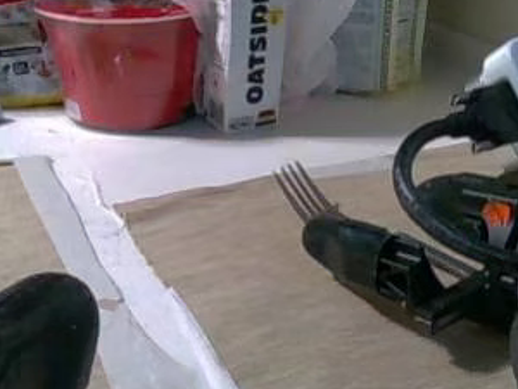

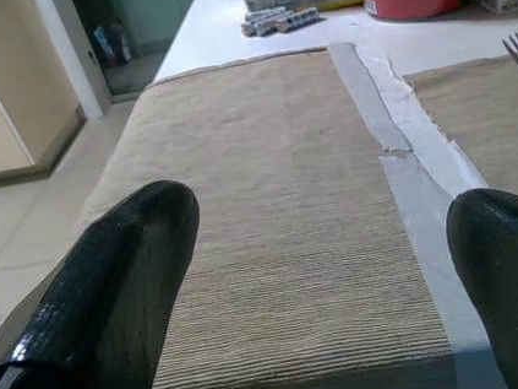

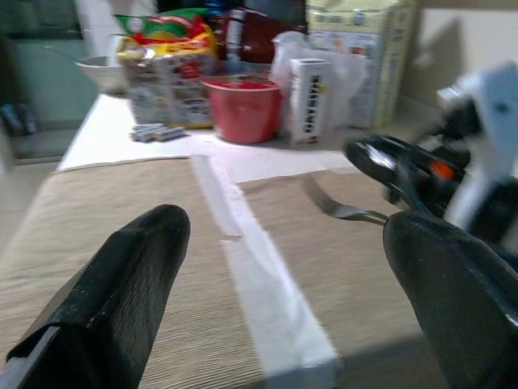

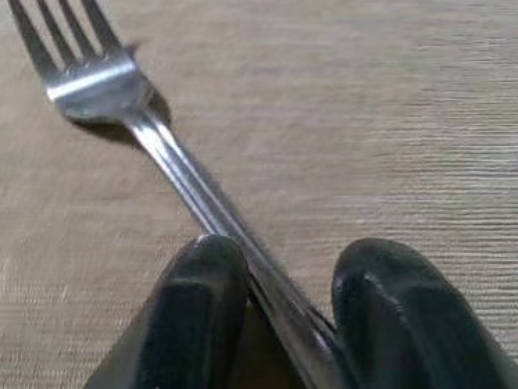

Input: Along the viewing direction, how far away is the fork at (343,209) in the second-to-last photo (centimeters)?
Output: 33.4
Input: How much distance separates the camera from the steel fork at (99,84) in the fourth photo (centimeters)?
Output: 15.2
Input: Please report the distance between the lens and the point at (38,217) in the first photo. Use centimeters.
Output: 39.0
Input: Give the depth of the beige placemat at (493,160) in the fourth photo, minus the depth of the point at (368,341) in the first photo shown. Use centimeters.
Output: -15.4
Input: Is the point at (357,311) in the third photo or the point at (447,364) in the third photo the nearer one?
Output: point at (447,364) in the third photo
